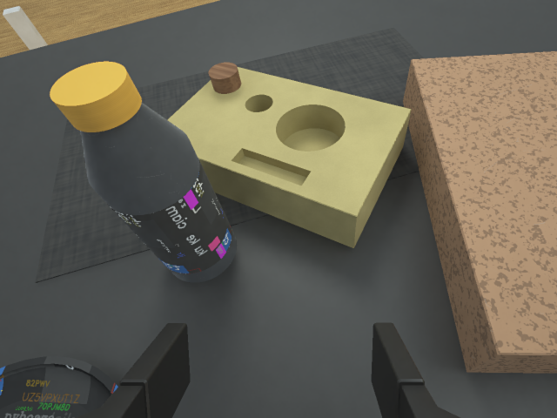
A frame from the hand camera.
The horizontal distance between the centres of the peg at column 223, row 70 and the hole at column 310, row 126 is 96 millimetres.
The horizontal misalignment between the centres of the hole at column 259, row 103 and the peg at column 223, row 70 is 42 millimetres.
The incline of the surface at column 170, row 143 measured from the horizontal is 65 degrees.
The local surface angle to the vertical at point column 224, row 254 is 1 degree.
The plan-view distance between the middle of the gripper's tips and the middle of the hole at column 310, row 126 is 174 millimetres.
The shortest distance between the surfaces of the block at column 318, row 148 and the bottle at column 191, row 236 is 23 millimetres.
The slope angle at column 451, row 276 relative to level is 90 degrees.
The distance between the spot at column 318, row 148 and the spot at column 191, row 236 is 134 millimetres.
